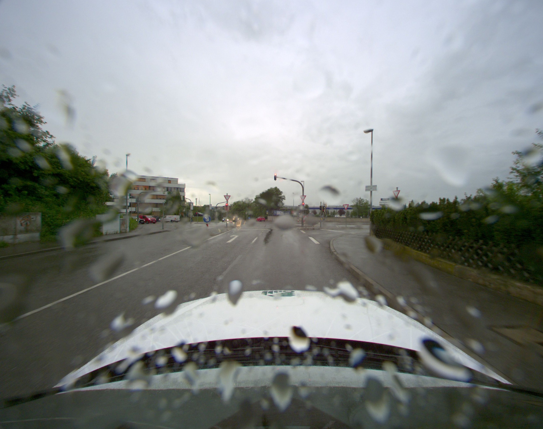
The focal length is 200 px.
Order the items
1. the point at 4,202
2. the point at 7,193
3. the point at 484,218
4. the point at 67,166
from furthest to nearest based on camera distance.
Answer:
the point at 67,166, the point at 7,193, the point at 4,202, the point at 484,218

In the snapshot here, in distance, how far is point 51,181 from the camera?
14.6 meters

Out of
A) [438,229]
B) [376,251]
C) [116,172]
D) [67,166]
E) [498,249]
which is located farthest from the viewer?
[116,172]

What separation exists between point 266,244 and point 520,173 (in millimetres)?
9249

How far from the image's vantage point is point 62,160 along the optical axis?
1677 cm

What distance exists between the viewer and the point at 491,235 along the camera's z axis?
401 cm

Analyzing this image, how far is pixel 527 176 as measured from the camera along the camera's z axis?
19.7 feet

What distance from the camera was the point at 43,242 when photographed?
1133 centimetres

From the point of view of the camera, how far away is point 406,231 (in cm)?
665

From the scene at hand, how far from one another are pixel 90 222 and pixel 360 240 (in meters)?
18.3

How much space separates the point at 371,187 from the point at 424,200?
9411 millimetres

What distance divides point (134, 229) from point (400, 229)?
24.6 m

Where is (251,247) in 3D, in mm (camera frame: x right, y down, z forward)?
(-1139, 1561, 9507)

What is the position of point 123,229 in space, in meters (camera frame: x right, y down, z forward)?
(-13.31, 1.44, 17.86)

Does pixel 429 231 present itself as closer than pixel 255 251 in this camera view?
Yes

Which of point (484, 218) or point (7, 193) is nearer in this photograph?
point (484, 218)

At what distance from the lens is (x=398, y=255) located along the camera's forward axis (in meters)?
6.78

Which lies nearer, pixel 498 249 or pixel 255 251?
pixel 498 249

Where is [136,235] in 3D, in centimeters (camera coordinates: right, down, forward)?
(-1046, 166, 1531)

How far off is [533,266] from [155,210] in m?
89.2

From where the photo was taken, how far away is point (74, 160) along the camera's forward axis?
16.3 meters

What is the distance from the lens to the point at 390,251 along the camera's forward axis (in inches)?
301

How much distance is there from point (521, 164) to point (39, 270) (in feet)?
46.8
